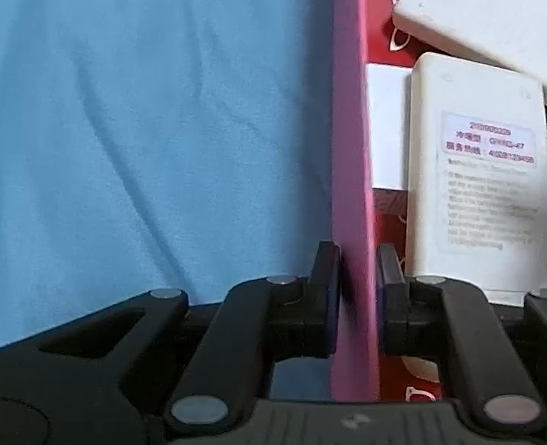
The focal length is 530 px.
Range to the spot at pixel <219, 21>? (in millimeters)
Roughly 258 mm from the viewpoint.

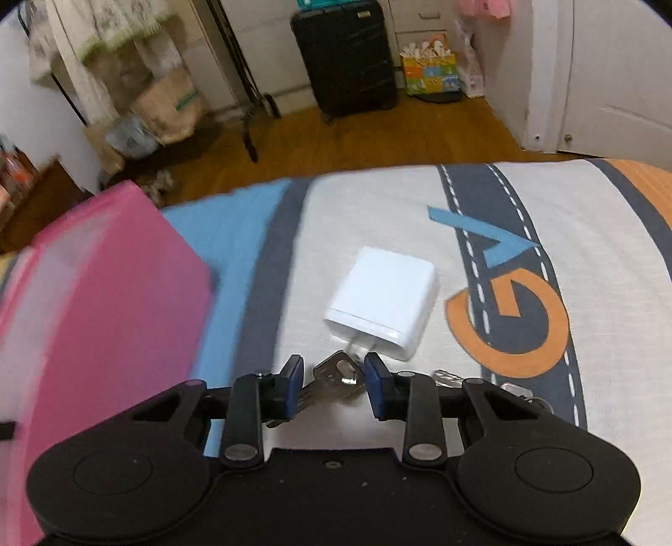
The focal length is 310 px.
Range to the spot at pixel <278, 307>? (in millimeters)
Roughly 214 mm from the viewpoint.

